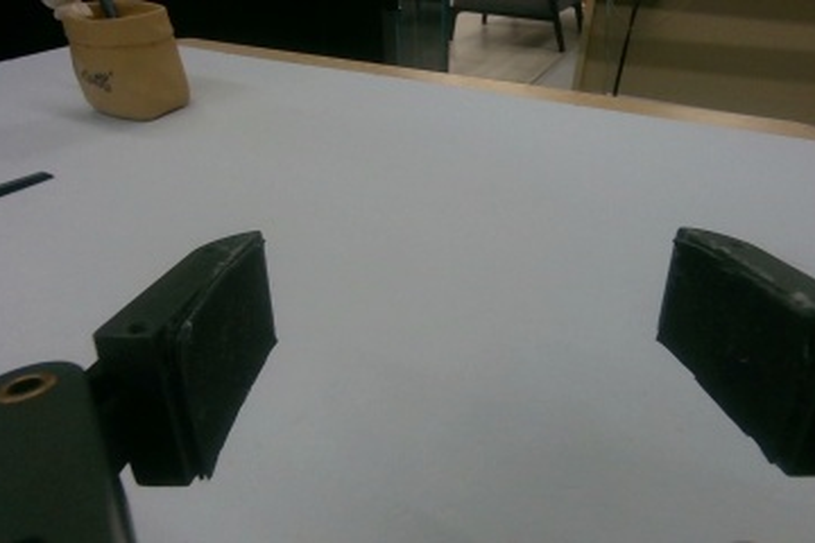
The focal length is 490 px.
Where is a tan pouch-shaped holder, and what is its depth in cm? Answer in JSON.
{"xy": [127, 55], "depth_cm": 37.3}
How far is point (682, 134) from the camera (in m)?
0.37
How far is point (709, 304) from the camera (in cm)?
8.9
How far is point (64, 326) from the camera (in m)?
0.21
